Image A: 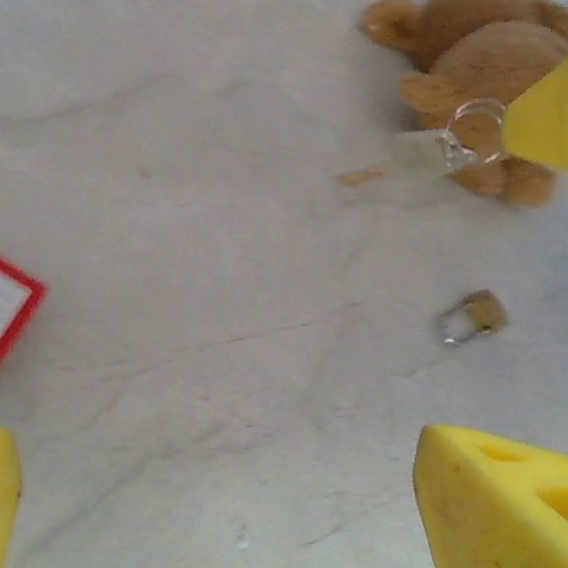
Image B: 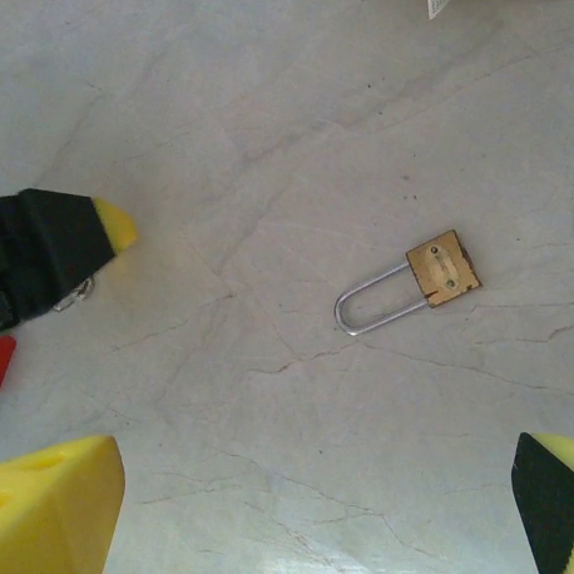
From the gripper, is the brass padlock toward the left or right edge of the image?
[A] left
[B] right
B

